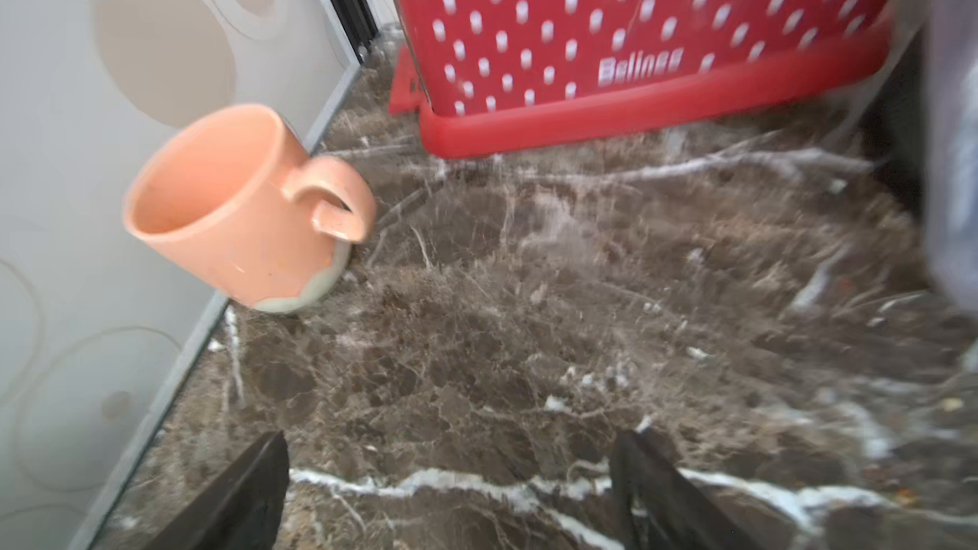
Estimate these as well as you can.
the peach mug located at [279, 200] up/down offset (gripper frame) ... 0.024 m up
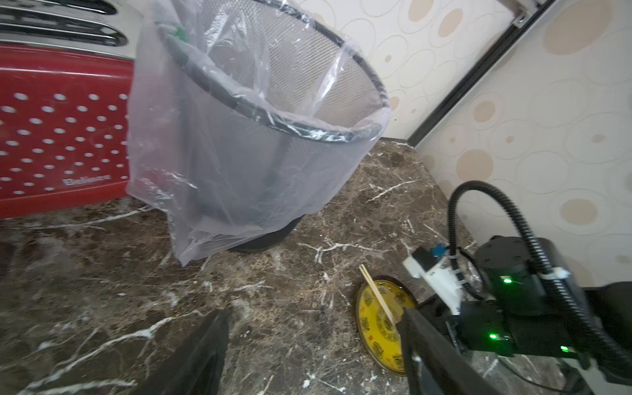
the packaging up/down offset (gripper frame) ... 0.070 m up
